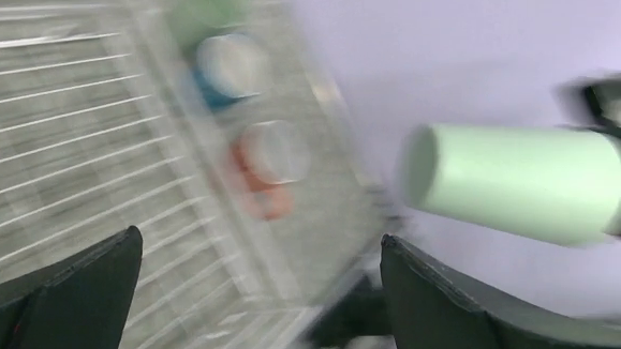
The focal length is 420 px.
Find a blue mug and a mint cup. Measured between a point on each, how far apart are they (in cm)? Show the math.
Blue mug: pixel (231, 70), depth ≈ 51.5 cm
Mint cup: pixel (546, 185), depth ≈ 27.3 cm
Gap across the image ≈ 27.4 cm
Depth gap = 51.5 − 27.3 = 24.2 cm
Straight-line distance = √(gap across the image² + depth gap²) = √(27.4² + 24.2²) = 36.6 cm
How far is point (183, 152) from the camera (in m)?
0.544
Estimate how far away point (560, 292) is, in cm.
74.9
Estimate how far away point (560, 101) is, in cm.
64.0
